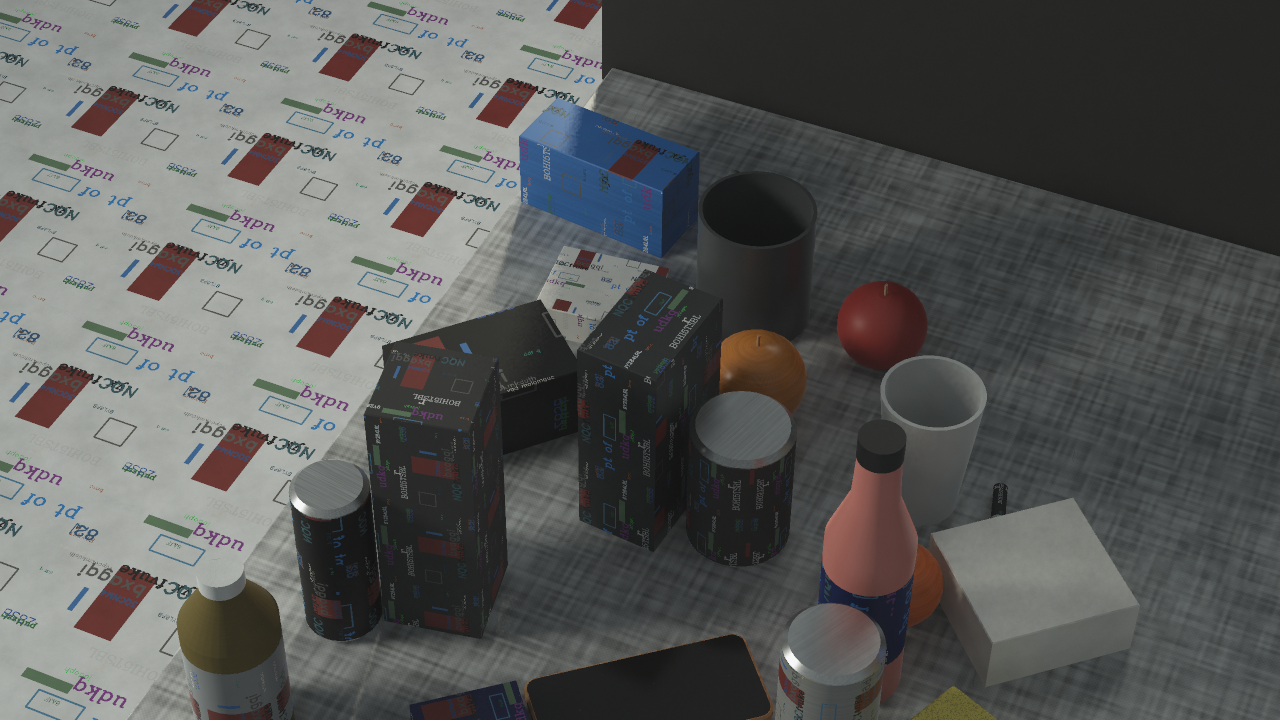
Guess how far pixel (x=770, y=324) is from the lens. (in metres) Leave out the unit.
1.89
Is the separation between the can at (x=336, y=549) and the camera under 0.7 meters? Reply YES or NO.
NO
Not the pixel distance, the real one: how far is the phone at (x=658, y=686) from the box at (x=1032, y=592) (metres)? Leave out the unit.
0.26
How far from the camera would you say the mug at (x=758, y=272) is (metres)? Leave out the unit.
1.85
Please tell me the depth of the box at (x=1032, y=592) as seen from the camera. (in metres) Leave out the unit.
1.67
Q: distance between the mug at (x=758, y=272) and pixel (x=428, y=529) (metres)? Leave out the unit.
0.36
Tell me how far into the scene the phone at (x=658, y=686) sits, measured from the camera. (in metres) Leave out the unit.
1.66
